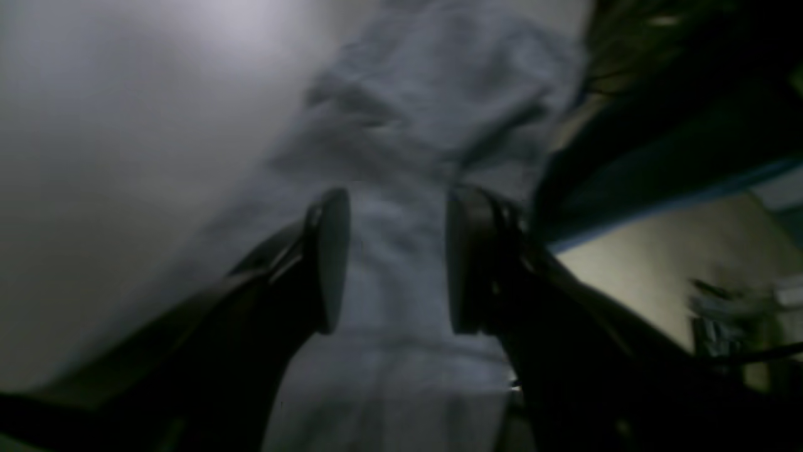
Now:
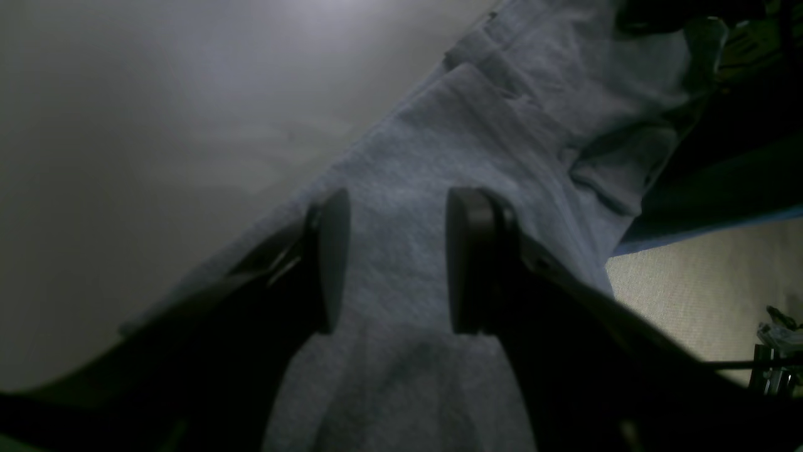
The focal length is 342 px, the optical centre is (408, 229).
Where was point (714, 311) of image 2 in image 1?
[642, 291]
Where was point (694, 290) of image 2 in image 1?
[622, 275]
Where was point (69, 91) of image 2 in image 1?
out of view
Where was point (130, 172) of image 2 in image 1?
out of view
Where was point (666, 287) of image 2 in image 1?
[598, 277]
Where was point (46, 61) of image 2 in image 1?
out of view
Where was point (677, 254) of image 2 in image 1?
[602, 245]
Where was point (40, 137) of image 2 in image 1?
out of view
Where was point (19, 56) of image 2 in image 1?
out of view
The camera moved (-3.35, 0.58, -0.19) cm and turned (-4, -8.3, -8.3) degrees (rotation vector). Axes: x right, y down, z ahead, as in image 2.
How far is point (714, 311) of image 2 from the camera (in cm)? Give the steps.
In image 1: (642, 291)
Lens distortion: small
Corrected for the turn = (642, 291) rotated by (4, 8.3, 8.3) degrees = (707, 313)
Shift in x = 707 - 714 = -7 px, too small to triangulate
Depth by eye ~ 125.8 cm
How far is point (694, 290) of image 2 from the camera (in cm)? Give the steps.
In image 1: (622, 275)
Lens distortion: small
Corrected for the turn = (622, 275) rotated by (4, 8.3, 8.3) degrees = (687, 292)
Shift in x = 687 - 694 = -7 px, too small to triangulate
Depth by eye ~ 124.4 cm
